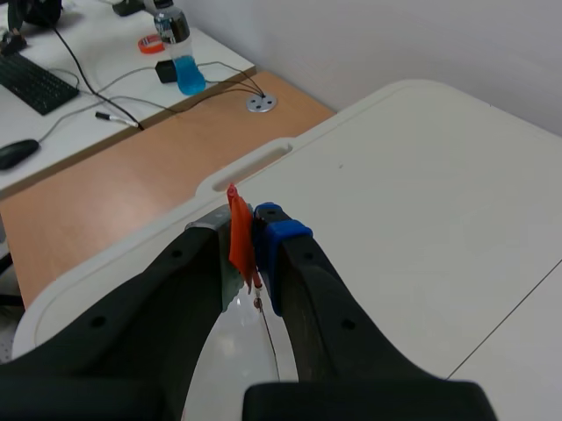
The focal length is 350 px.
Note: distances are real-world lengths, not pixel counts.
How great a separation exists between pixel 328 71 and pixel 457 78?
28.9 centimetres

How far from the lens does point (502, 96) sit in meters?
0.459

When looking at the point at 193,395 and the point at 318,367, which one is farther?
the point at 193,395

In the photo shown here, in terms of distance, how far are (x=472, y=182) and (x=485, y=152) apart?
0.049 metres

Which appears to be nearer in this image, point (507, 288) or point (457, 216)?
point (507, 288)

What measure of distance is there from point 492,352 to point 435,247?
93 mm

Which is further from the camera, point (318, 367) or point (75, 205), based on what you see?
point (75, 205)

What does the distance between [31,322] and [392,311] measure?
31.1 centimetres

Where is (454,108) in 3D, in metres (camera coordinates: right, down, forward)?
(0.206, -0.122, 0.416)

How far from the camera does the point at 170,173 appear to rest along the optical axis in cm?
70.5

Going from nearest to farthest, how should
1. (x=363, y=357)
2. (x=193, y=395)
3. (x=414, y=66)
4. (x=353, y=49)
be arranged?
(x=363, y=357)
(x=193, y=395)
(x=414, y=66)
(x=353, y=49)

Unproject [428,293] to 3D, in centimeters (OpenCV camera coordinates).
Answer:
(11.8, 7.1, 28.3)

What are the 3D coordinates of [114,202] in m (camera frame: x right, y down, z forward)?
(-0.336, -0.012, 0.671)

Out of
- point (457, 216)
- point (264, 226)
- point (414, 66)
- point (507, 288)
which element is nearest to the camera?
point (264, 226)

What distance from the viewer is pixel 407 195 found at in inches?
13.63

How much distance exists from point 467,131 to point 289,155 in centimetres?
20.6

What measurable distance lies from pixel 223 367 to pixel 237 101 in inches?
27.38

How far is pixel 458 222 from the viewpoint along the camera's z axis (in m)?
0.321

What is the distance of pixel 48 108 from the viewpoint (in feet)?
2.844

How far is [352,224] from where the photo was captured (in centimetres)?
33.1

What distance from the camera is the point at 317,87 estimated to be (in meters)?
0.778

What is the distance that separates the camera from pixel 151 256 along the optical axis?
0.326 meters

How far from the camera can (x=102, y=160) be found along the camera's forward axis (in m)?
0.753
